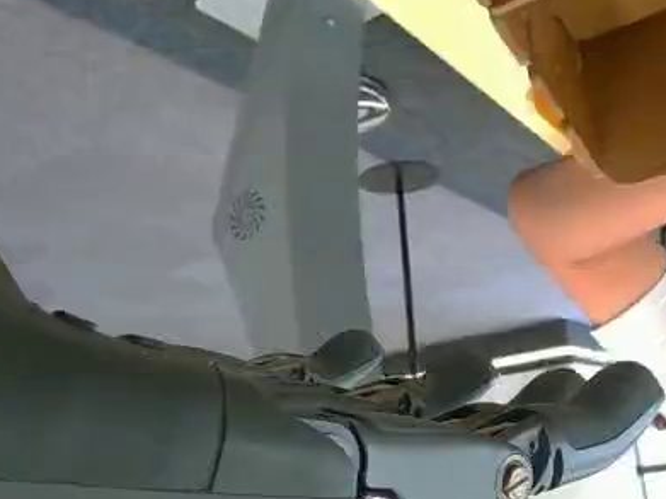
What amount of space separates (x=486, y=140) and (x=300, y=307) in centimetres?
135.4

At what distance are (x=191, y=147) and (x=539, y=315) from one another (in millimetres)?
3987

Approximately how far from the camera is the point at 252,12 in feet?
5.280

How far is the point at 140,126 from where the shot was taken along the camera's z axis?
86.97 inches

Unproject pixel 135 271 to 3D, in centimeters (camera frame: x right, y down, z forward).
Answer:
(-92.8, 10.2, 371.4)

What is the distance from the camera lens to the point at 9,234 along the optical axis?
3107mm

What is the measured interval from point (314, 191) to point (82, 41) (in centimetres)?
76.3

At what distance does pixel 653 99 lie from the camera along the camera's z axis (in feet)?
0.817

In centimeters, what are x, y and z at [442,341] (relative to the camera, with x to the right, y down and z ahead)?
(97.8, 81.3, 650.9)

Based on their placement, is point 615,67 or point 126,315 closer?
point 615,67

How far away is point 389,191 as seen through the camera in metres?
2.753

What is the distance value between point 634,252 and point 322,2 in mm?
1074

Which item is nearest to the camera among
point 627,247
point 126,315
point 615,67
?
point 615,67

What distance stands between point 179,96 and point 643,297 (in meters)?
1.641

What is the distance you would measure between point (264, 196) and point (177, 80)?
0.746 meters

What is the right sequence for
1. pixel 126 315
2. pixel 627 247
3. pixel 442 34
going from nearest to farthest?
pixel 442 34 < pixel 627 247 < pixel 126 315

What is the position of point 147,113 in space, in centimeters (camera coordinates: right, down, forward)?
(-50.8, -38.2, 213.2)

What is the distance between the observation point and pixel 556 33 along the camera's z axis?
10.11 inches

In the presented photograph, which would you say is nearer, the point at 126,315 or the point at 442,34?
the point at 442,34

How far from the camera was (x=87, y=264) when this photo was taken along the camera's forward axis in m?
3.591

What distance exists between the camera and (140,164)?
248.1cm

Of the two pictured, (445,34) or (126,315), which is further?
(126,315)

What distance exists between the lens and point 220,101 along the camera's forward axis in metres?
2.085
